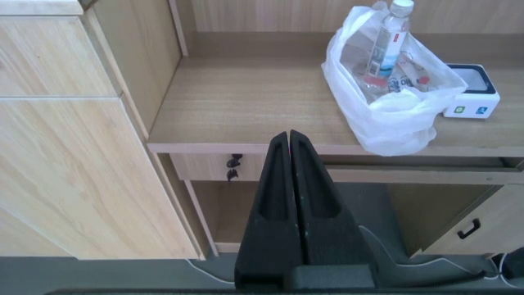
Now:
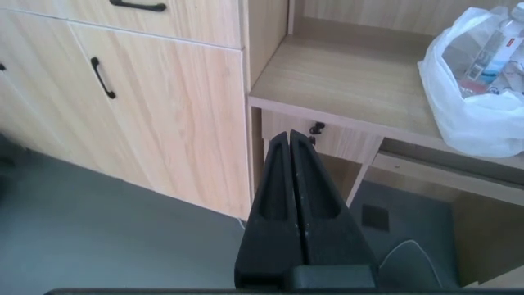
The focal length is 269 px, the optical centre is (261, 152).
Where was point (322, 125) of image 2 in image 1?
[240, 156]
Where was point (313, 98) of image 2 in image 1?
[222, 128]
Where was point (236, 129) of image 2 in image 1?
[146, 179]
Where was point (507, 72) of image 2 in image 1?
[400, 62]
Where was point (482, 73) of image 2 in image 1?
[380, 68]
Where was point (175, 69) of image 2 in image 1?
[44, 131]
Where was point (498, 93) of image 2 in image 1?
[397, 86]
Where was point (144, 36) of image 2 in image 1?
out of view
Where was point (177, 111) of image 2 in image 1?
[67, 174]
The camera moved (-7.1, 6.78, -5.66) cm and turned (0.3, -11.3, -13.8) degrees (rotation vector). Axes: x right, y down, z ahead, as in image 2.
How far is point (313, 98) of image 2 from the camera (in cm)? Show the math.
Match in image 1: (222, 128)
Lens distortion: small
With the camera's turn undone = (222, 128) rotated by (-0.3, 11.3, 13.8) degrees = (281, 127)
Disparity in x = 281 - 313 = -32 px
Pixels from centre = 281 - 261 = 20 px
Depth = (focal length × move right - pixels from centre × move ahead) / disparity = (269 × (-7.1) - 20 × (-5.66)) / (-32) = (-1909.9 - (-113.2)) / (-32) = -1796.7 / (-32) = 56.1 cm
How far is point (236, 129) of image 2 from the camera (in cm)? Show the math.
Match in image 1: (146, 179)
Lens distortion: small
With the camera's turn undone = (146, 179) rotated by (-0.3, 11.3, 13.8) degrees = (201, 158)
Disparity in x = 201 - 236 = -35 px
Pixels from centre = 201 - 261 = -60 px
Depth = (focal length × move right - pixels from centre × move ahead) / disparity = (269 × (-7.1) - (-60) × (-5.66)) / (-35) = (-1909.9 - 339.6) / (-35) = -2249.5 / (-35) = 64.3 cm
